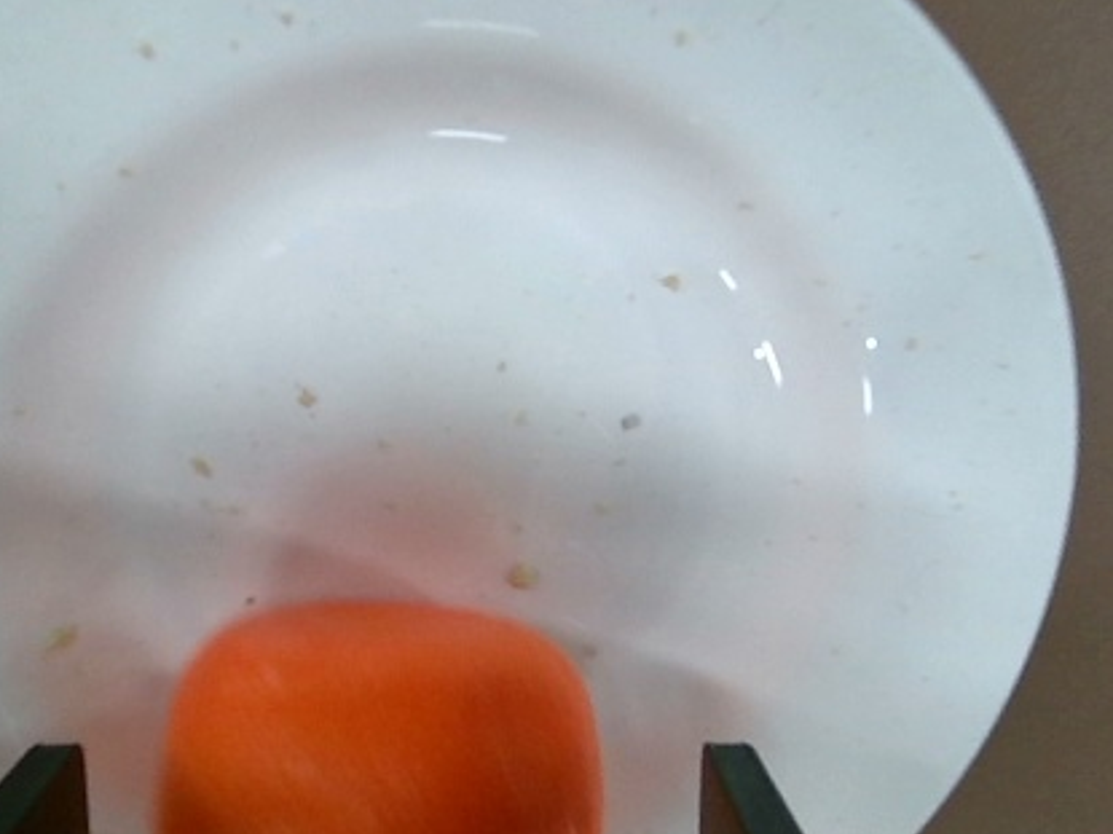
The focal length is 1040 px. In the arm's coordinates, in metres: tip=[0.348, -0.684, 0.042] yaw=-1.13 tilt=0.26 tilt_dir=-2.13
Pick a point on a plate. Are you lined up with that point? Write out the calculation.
Plate: at (400, 256)
Spot straight below the gripper: (396, 766)
Offset right in the image: about 0.007 m
Offset up in the image: about 0.074 m
Image right, in the arm's axes = (cos(yaw), sin(yaw)) = (cos(-1.13), sin(-1.13)) = (0.427, -0.904)
Image up, in the arm's axes = (-sin(yaw), cos(yaw)) = (0.904, 0.427)
Move = offset right * image right + offset up * image up = 0.007 * (0.427, -0.904) + 0.074 * (0.904, 0.427) = (0.070, 0.025) m
Goal = tip + move = (0.348, -0.684) + (0.070, 0.025) = (0.418, -0.659) m
Length of the move = sqrt(0.070^2 + 0.025^2) = 0.074 m
Lined up (within 0.02 m)? 0.074 >= 0.02, so no
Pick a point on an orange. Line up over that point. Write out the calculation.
Orange: at (379, 797)
Spot straight below the gripper: (396, 766)
Offset right in the image: about -0.003 m
Offset up in the image: about 0.007 m (measured parallel to the ground, though from here the point appears below the landing spot)
Image right, in the arm's axes = (cos(yaw), sin(yaw)) = (cos(-1.13), sin(-1.13)) = (0.427, -0.904)
Image up, in the arm's axes = (-sin(yaw), cos(yaw)) = (0.904, 0.427)
Move = offset right * image right + offset up * image up = -0.003 * (0.427, -0.904) + 0.007 * (0.904, 0.427) = (0.005, 0.006) m
Goal = tip + move = (0.348, -0.684) + (0.005, 0.006) = (0.353, -0.678) m
Length of the move = sqrt(0.005^2 + 0.006^2) = 0.008 m
Lined up before moving (within 0.02 m)? 0.008 < 0.02, so yes
